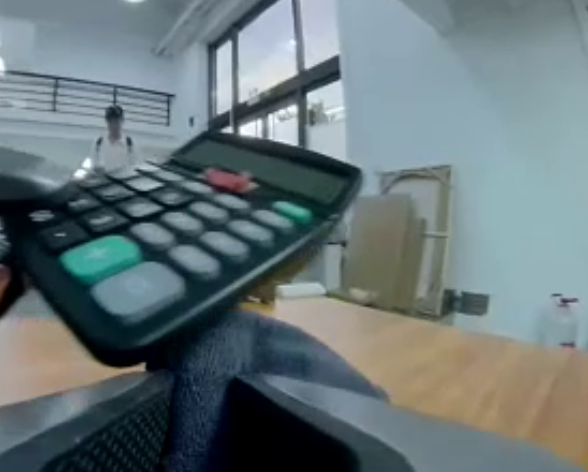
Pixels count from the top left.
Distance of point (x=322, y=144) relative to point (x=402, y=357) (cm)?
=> approximately 378.8cm
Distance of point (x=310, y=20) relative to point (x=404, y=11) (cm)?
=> approximately 181.0cm
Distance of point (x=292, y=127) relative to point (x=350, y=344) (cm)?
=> approximately 424.2cm
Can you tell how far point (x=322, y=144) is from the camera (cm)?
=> approximately 413.9cm
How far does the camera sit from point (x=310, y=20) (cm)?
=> approximately 413.4cm
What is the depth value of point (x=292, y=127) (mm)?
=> approximately 4538mm
